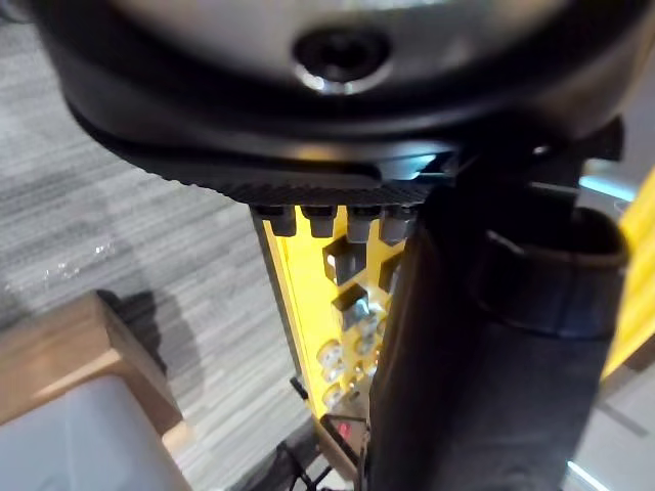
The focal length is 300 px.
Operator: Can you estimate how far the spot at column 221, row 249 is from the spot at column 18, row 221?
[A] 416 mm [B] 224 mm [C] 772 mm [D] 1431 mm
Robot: A
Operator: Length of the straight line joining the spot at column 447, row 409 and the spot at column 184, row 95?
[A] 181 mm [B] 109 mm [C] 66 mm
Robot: C
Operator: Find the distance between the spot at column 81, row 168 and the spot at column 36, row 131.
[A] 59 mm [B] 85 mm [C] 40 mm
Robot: B
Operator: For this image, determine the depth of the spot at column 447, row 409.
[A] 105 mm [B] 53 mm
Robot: B
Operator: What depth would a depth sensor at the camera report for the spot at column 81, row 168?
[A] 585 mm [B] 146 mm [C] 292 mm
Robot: A
